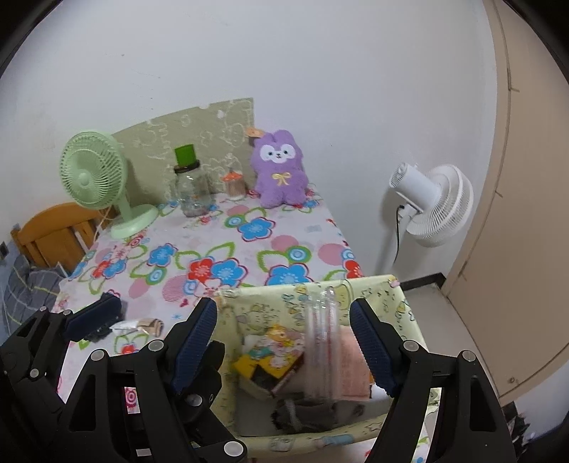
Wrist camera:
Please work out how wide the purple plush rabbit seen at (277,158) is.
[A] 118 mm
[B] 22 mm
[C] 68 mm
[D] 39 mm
A
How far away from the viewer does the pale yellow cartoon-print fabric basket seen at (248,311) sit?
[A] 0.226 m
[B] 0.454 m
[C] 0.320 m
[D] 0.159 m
A
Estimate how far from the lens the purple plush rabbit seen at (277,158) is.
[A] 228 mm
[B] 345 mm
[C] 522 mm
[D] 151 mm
C
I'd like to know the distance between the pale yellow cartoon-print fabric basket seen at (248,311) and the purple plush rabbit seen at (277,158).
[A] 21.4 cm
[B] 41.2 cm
B
